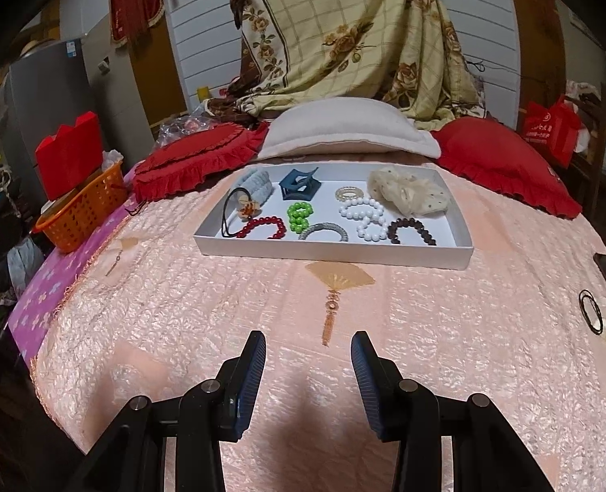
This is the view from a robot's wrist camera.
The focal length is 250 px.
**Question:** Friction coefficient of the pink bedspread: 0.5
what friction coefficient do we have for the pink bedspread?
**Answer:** 0.5

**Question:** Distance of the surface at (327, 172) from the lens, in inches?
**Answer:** 16.9

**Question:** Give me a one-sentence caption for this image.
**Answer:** A robot gripper faces a bed with a shallow tray of beaded bracelets and small accessories in front of some pillows.

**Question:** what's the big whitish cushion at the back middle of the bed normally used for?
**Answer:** resting your head on

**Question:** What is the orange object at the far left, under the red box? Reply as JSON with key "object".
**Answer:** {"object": "basket"}

